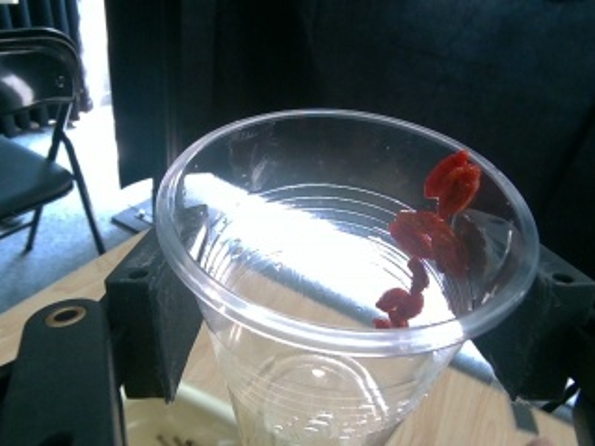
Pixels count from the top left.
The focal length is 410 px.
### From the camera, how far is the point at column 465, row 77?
Depth: 101.8 cm.

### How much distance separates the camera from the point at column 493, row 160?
Approximately 106.3 cm.

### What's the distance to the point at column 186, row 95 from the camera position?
Maybe 135.7 cm.

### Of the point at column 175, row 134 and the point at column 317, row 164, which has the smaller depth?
Looks like the point at column 317, row 164.

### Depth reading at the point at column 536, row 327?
7.6 cm, roughly.

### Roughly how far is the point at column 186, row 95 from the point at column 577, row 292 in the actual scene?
They're about 142.4 cm apart.

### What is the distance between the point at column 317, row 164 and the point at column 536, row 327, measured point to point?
Just about 7.9 cm.

